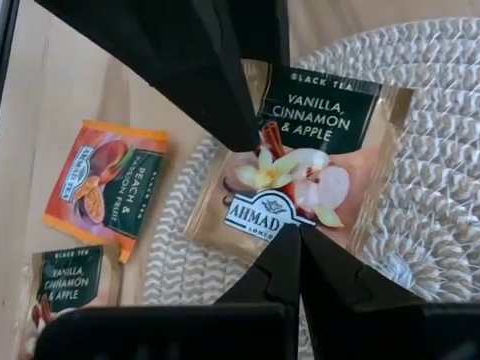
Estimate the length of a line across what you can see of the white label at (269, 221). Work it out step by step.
Physical span ≈ 1.7 cm
Endpoints: (263, 238), (280, 192)
Apparent span = sqrt((280 - 263)^2 + (238 - 192)^2) = 49 px
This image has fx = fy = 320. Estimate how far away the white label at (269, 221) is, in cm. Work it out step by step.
Depth = focal length * physical span / apparent span = 320 * 1.7 / 49 = 11.1 cm
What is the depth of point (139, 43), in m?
0.081
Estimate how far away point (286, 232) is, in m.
0.097
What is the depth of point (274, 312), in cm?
3.4
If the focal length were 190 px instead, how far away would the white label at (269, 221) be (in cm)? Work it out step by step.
Depth = focal length * physical span / apparent span = 190 * 1.7 / 49 = 6.6 cm
